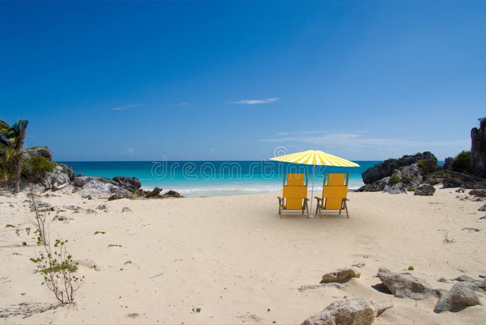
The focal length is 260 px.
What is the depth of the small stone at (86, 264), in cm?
347.6
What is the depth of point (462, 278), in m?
3.111
